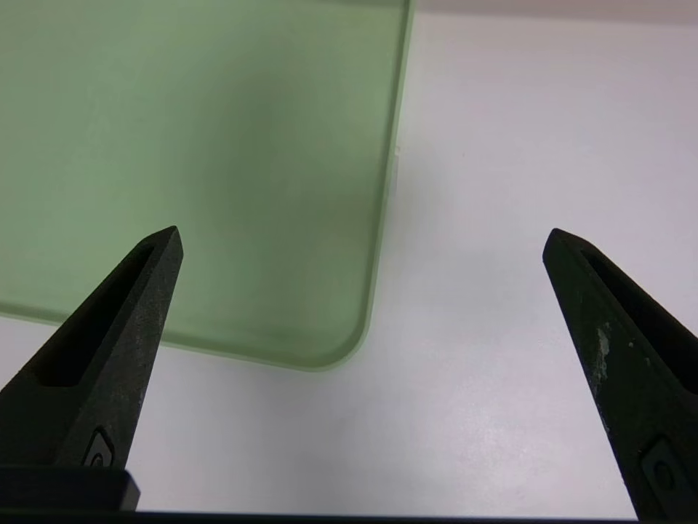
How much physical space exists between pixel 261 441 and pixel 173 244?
0.709 feet

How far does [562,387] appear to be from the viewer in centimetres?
27.9

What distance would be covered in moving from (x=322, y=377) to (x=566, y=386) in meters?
0.143

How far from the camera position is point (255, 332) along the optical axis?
294mm

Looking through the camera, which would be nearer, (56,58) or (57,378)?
(57,378)

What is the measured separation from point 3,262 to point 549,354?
14.18 inches

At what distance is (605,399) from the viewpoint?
9.3 centimetres

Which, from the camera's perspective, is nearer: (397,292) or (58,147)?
(397,292)

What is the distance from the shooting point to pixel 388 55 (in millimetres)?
295

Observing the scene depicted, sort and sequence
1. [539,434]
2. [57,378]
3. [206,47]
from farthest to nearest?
[206,47]
[539,434]
[57,378]

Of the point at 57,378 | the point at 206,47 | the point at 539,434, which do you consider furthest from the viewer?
the point at 206,47

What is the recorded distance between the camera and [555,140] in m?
0.286

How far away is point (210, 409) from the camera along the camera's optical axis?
0.296 m

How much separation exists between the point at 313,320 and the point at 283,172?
9.5cm

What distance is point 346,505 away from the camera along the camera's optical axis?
286mm

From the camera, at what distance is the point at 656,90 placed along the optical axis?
0.283 m

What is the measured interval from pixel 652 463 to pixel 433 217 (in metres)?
0.219

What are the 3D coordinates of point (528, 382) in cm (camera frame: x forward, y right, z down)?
(28.1, 10.4, 7.0)

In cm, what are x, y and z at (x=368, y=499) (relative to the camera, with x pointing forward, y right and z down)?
(28.5, 1.2, 14.4)

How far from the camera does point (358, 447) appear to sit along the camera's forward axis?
287 millimetres

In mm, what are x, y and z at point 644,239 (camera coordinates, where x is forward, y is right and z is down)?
(279, 169, -13)

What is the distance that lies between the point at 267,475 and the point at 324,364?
7.9 cm

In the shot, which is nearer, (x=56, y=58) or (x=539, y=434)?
(x=539, y=434)
